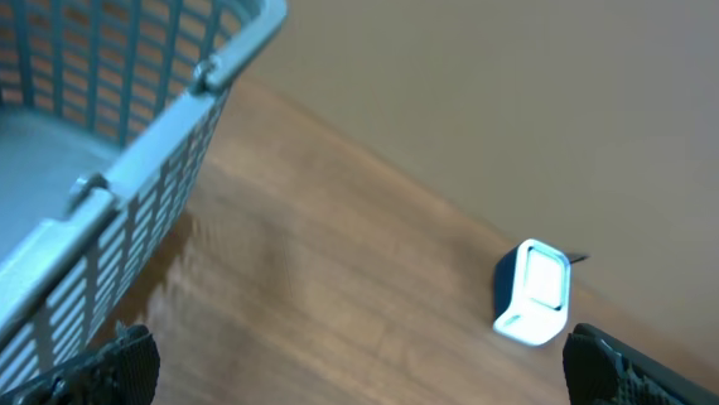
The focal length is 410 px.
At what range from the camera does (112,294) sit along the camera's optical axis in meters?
0.311

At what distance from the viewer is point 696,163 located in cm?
54.6

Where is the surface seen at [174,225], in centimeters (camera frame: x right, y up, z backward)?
(-21.4, -2.6, -47.5)

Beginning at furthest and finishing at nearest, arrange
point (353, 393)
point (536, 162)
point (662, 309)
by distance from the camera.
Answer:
point (662, 309) > point (536, 162) > point (353, 393)

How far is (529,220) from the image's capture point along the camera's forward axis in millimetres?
693

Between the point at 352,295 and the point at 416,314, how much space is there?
0.305 feet

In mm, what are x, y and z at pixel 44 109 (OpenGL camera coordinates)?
(-335, 99, -434)

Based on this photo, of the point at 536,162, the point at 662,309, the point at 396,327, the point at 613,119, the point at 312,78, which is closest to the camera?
the point at 396,327

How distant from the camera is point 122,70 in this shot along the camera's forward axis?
1.300ft

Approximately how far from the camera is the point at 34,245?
0.141m

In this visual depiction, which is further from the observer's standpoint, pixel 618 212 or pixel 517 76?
pixel 618 212

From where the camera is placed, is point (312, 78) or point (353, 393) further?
point (312, 78)

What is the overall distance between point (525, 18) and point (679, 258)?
1.498ft

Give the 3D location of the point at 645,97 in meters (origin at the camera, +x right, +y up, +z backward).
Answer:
(0.368, 0.135, -0.519)

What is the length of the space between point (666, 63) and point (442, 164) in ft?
1.060

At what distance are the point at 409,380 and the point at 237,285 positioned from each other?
0.743 ft

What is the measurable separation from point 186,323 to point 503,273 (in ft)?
1.449

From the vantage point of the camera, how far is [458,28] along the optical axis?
54.6cm

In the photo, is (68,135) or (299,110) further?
(299,110)

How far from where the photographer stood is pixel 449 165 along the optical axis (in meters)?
0.681

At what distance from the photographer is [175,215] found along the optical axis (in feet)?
1.333

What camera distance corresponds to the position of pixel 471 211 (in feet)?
2.370

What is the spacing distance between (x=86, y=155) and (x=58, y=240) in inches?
14.08
